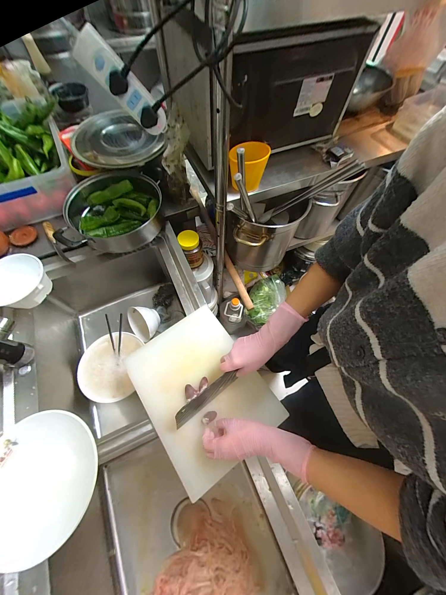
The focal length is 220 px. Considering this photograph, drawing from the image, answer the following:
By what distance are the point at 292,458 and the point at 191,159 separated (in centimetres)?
87.2

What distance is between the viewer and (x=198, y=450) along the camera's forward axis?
47.7cm

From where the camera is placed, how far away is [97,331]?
2.844 ft

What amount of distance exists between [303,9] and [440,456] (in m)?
0.69

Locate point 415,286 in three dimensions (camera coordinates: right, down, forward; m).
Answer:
(0.172, -0.010, 0.192)

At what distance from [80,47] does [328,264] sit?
56.8cm

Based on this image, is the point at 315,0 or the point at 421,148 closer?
the point at 421,148

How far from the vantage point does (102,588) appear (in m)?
0.54

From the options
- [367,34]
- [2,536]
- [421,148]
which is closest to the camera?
[421,148]

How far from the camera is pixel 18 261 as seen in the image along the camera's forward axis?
2.192ft

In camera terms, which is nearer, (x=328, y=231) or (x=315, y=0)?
(x=315, y=0)

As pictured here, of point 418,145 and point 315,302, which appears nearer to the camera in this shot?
point 418,145

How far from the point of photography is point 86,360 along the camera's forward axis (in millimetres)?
758

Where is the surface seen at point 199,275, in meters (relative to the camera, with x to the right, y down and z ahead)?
(-0.097, -0.089, 0.891)

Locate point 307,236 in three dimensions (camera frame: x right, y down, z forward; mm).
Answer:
(427, -308, 1089)

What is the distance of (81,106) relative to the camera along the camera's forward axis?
3.792 feet

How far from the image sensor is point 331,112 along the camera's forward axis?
695mm

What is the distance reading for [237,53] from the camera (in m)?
0.49

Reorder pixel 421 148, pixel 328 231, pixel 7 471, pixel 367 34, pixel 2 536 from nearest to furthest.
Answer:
pixel 421 148 < pixel 2 536 < pixel 7 471 < pixel 367 34 < pixel 328 231

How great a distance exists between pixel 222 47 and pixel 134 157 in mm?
570

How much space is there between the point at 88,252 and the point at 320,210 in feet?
3.19

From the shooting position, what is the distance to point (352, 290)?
1.011 feet

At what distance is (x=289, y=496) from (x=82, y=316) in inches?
36.17
